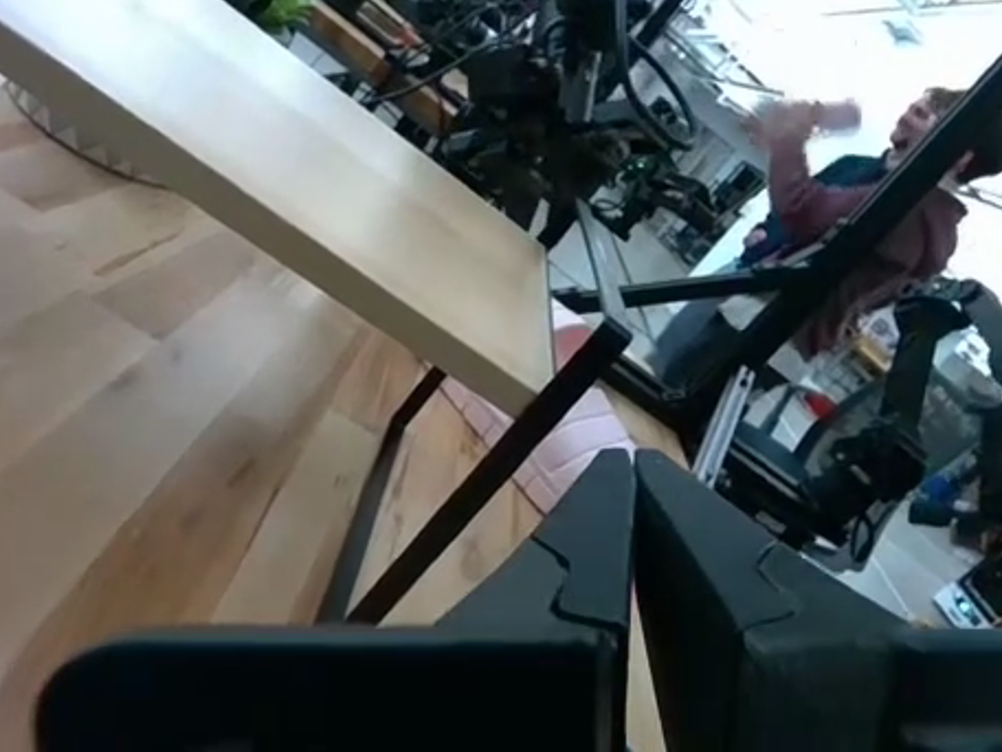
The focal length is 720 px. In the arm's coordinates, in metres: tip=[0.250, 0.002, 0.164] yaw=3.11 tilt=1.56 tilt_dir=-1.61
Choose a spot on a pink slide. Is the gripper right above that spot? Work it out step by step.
Pink slide: at (557, 465)
Where the gripper would land: below the picture
Offset right in the picture ≈ 0.108 m
Offset up in the picture ≈ 0.386 m
Picture right, in the arm's axes = (cos(yaw), sin(yaw)) = (cos(3.11), sin(3.11)) = (-1.000, 0.032)
Picture up, in the arm's axes = (-sin(yaw), cos(yaw)) = (-0.032, -1.000)
Move = offset right × picture right + offset up × picture up = 0.108 × (-1.000, 0.032) + 0.386 × (-0.032, -1.000) = (-0.120, -0.383) m
New position = tip + move = (0.250, 0.002) + (-0.120, -0.383) = (0.130, -0.381) m
Length of the move = √((-0.120)² + (-0.383)²) = 0.401 m
Lined up (within 0.02 m)? 0.401 ≥ 0.02, so no
